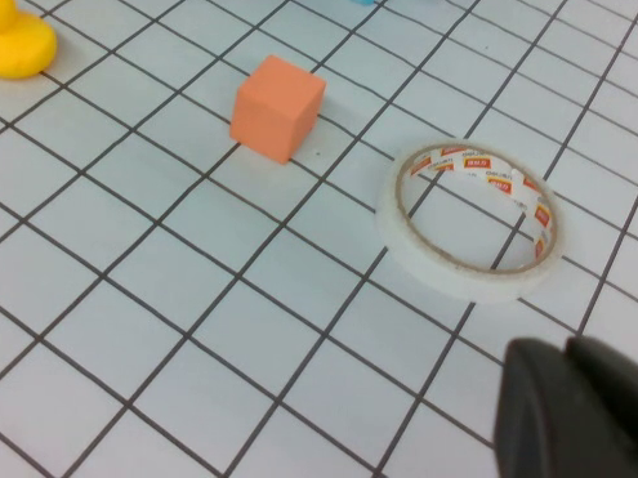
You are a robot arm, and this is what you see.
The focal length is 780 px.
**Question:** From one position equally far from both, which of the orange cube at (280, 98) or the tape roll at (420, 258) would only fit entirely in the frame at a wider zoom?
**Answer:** The tape roll.

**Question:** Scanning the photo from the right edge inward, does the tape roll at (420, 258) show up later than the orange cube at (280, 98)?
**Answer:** No.

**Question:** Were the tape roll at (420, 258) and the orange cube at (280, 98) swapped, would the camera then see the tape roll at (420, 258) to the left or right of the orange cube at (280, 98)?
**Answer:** Left.

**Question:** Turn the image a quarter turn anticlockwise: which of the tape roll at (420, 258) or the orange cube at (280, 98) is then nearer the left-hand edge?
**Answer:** The orange cube.

